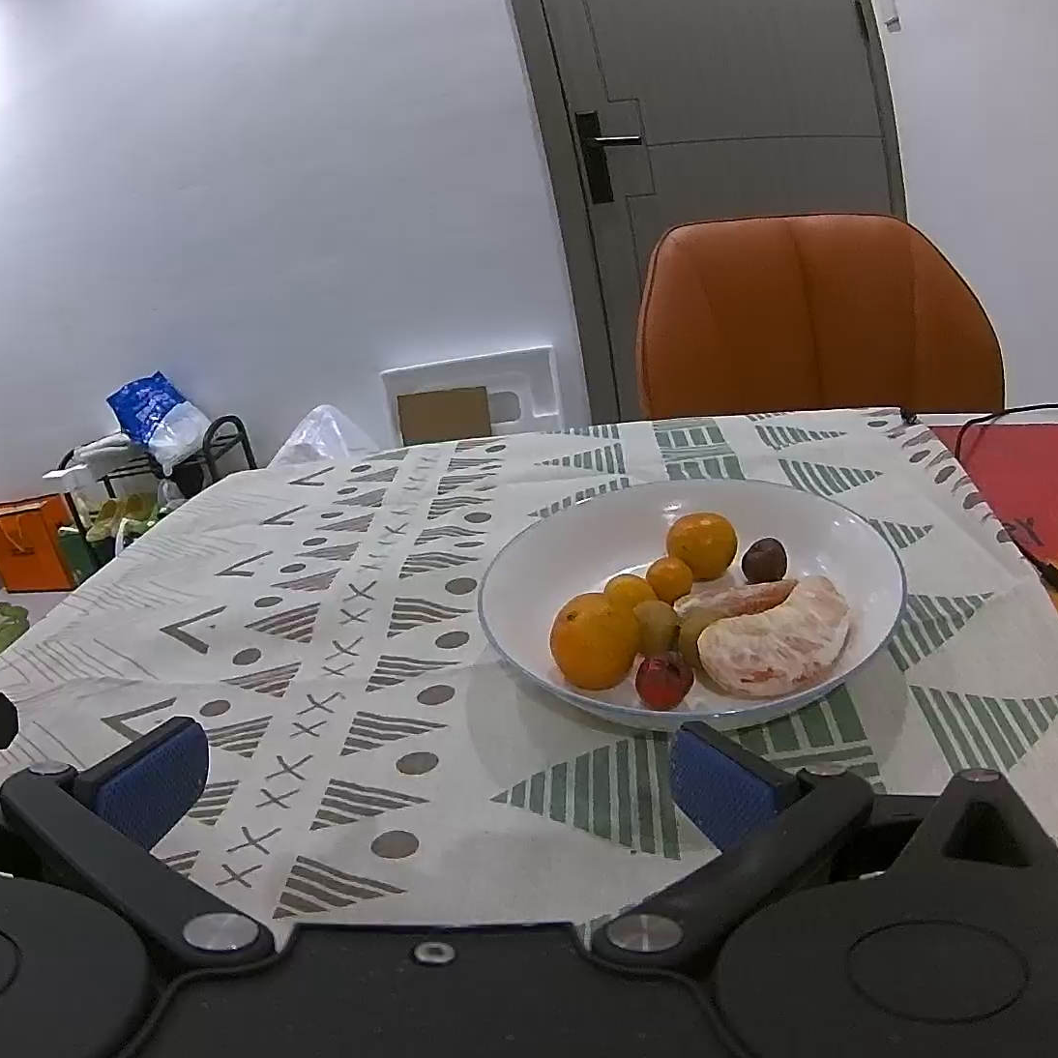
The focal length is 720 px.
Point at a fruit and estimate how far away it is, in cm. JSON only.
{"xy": [594, 639], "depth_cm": 30.1}
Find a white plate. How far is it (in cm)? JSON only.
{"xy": [609, 535], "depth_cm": 40.4}
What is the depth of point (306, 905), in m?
0.245
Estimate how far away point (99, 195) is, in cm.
183.5
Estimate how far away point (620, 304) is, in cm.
167.3
